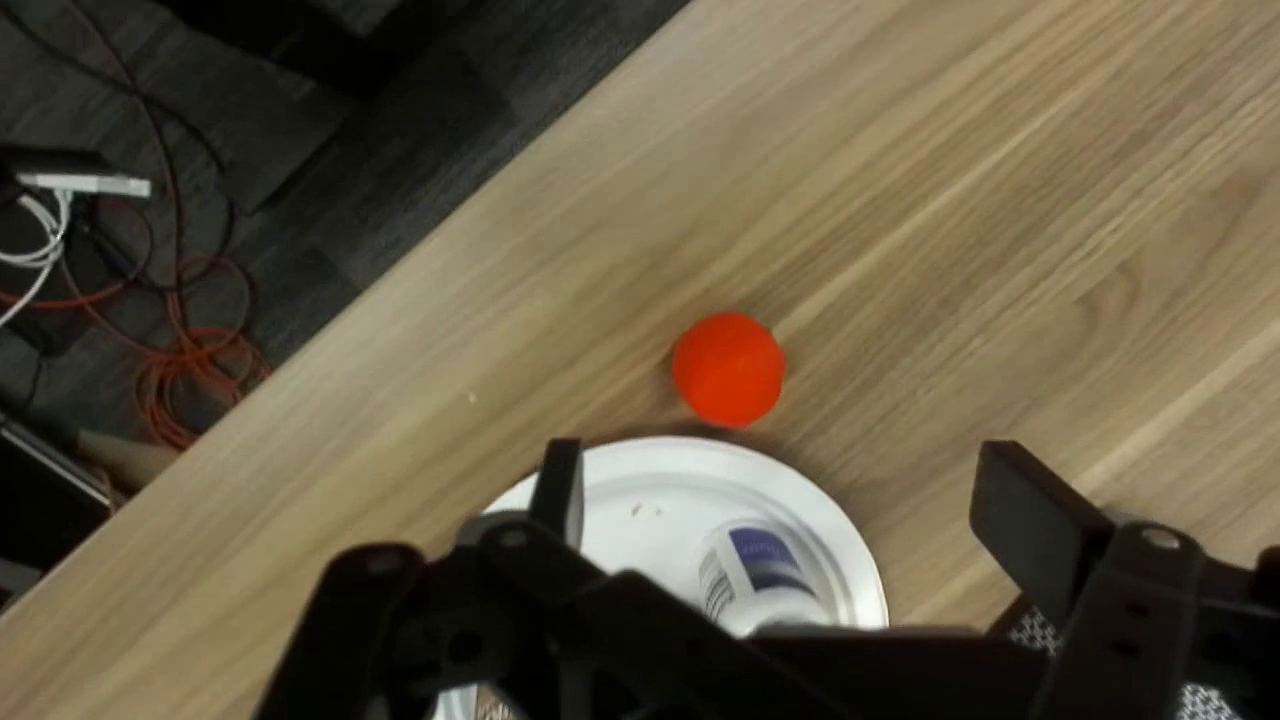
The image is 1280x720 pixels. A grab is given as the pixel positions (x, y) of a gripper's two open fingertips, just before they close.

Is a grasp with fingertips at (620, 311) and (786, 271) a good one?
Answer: No

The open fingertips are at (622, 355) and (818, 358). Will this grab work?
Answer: Yes

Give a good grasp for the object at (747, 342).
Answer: [[666, 414], [777, 307]]

